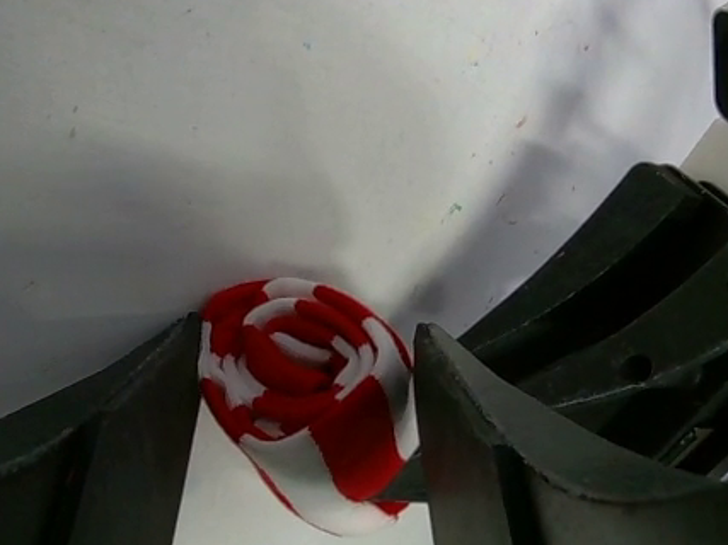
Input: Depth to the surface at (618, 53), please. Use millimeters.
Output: 262
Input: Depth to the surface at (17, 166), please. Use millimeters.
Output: 104
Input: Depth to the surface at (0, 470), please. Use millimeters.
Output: 64
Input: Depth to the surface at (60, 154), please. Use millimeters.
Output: 109
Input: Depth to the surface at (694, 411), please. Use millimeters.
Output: 184
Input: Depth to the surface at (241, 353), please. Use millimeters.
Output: 149
